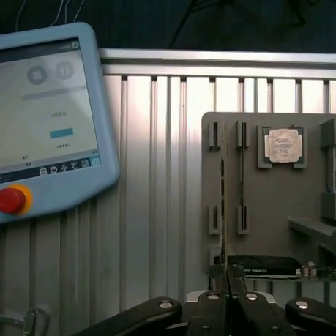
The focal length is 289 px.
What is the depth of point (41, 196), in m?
0.341
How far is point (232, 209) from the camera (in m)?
0.380
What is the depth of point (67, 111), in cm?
35.4
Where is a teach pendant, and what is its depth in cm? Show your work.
Pixel: (33, 124)
Edge pixels: (20, 32), (49, 213)
Apparent span = sqrt((49 - 20)^2 + (213 - 32)^2) = 183 px
Actual span: about 22.7 cm
Depth = focal length * actual span / apparent span = 289 * 22.7 / 183 = 35.8 cm
